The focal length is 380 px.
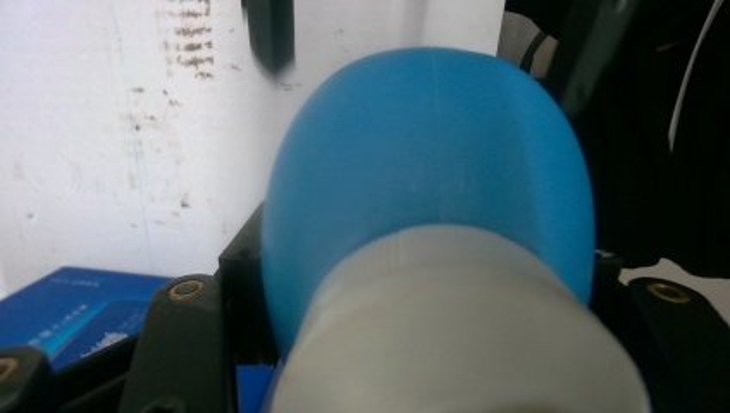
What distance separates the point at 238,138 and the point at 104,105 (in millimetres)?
117

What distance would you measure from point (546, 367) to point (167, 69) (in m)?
0.34

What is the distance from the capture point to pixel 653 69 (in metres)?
0.38

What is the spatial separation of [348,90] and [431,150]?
25 millimetres

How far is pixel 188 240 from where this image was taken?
35.3 centimetres

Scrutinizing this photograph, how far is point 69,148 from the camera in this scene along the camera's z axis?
1.081 ft

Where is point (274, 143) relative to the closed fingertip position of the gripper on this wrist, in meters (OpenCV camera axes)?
(-0.087, -0.062, 0.206)

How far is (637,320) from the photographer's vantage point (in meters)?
0.08

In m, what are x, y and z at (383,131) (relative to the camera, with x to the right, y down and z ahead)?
(0.004, -0.017, 0.082)

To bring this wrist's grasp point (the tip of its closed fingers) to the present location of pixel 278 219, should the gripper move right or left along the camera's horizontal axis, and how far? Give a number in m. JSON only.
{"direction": "left", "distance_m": 0.031}

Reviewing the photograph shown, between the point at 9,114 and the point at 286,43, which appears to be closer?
the point at 286,43

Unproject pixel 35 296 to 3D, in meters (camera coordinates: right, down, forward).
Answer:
(-0.282, 0.077, 0.317)

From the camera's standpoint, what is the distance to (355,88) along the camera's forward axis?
0.288ft

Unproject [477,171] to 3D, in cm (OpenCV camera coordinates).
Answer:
(2.3, -0.8, 7.8)

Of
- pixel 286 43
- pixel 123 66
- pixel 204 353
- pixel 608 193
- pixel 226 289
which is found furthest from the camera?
pixel 608 193

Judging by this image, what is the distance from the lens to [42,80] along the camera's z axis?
0.31m

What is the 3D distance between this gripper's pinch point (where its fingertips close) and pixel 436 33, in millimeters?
227

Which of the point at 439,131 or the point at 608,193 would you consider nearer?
the point at 439,131

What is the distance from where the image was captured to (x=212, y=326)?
77 mm

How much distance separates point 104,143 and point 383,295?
14.23 inches

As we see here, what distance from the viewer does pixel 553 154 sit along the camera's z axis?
8.3 cm

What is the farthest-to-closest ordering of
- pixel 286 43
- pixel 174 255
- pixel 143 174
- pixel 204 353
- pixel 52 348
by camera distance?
pixel 174 255 > pixel 143 174 > pixel 52 348 > pixel 286 43 > pixel 204 353

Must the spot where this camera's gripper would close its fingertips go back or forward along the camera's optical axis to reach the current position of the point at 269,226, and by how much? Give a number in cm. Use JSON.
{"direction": "back", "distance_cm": 2.1}

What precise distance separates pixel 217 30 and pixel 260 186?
13.0cm

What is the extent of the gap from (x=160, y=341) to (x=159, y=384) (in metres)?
0.01

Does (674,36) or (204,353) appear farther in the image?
(674,36)

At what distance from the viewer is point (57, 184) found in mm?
341
